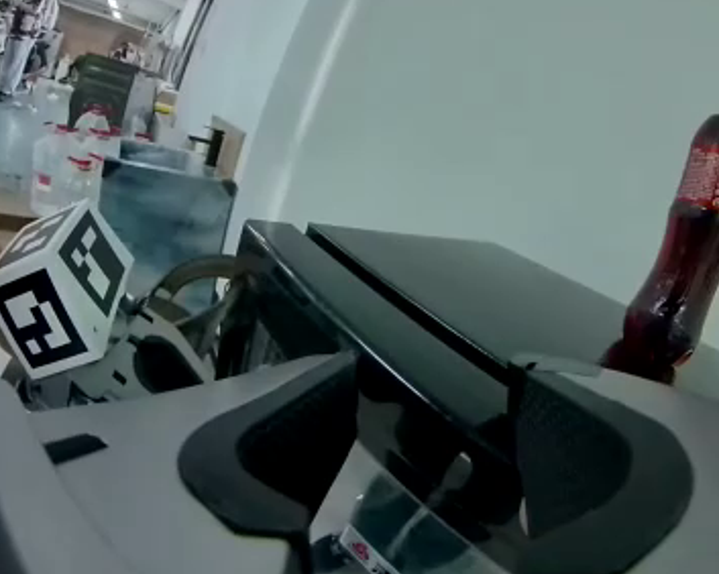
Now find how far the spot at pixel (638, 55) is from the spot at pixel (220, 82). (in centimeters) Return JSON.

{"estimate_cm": 197.7}

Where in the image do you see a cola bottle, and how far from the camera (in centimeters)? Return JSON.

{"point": [695, 233], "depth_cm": 12.3}

